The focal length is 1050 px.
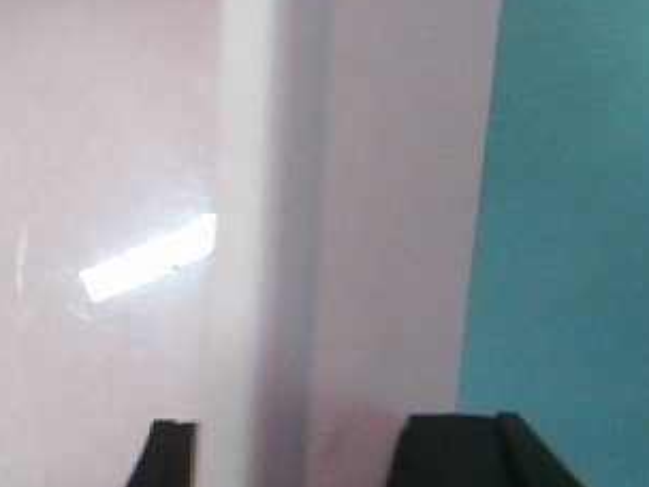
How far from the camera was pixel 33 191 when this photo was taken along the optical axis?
188mm

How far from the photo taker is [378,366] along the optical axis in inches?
4.58

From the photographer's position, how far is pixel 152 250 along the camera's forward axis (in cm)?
18.6

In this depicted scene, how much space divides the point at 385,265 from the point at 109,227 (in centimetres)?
8.0

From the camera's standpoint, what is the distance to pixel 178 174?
0.19 meters

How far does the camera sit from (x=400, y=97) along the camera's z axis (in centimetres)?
12.1

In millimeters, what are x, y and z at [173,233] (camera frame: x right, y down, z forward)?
(-27, -2, 186)

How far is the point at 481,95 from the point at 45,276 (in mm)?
83

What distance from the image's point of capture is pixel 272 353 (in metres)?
0.08

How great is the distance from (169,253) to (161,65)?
3.4 cm

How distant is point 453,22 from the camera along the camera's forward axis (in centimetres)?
15.1

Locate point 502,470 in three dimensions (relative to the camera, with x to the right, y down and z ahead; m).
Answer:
(0.017, 0.022, 0.102)

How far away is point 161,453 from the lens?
0.10 m

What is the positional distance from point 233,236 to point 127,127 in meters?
0.11

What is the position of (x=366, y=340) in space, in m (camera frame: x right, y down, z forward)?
(0.004, 0.010, 0.112)

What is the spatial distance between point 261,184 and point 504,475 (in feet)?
0.13

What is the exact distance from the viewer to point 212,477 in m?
0.08

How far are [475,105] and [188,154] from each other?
0.168 ft
